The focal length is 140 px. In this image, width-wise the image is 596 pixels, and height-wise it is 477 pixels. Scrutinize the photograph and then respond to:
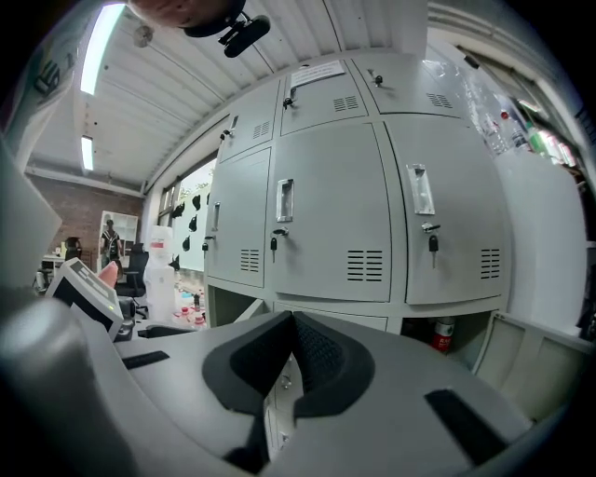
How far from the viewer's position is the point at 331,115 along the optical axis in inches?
12.12

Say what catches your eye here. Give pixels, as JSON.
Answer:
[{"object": "fire extinguisher", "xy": [442, 333]}]

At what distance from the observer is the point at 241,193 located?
414mm

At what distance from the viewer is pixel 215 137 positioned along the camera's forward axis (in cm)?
152.2

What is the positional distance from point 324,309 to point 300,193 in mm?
267

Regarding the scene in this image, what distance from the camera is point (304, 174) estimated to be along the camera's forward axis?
31.7cm

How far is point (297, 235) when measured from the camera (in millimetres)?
309

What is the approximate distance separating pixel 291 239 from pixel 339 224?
0.108 m

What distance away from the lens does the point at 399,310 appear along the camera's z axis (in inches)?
8.57

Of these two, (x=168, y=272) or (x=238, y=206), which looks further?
(x=168, y=272)

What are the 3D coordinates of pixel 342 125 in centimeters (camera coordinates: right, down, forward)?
(12.8, -30.7, 29.1)

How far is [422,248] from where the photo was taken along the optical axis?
20.3cm

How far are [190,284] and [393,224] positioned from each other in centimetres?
259.9

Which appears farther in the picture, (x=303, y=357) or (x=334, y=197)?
(x=334, y=197)

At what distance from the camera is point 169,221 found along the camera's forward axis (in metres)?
2.268

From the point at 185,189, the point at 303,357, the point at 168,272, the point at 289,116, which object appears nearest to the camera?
the point at 303,357

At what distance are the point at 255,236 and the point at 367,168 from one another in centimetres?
32.1

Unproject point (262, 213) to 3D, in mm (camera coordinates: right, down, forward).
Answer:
(-85, -79, 372)
